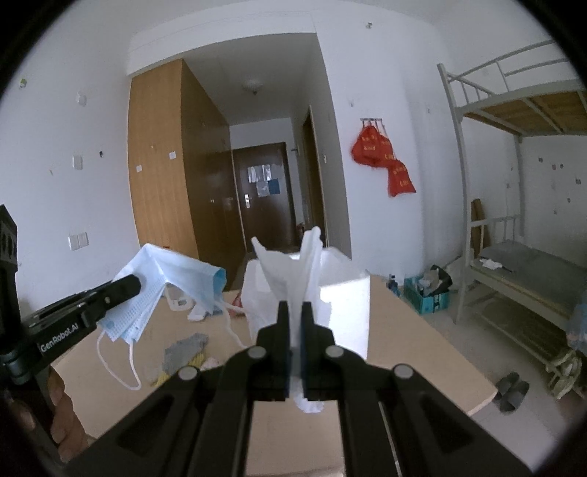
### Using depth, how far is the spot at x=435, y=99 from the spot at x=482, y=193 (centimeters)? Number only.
112.9

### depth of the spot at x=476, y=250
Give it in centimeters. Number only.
177.2

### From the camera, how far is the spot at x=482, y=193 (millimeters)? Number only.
1764

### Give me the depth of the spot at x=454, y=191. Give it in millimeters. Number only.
1746

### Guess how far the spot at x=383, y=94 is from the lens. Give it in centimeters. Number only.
148.7

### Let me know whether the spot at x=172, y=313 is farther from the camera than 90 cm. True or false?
False

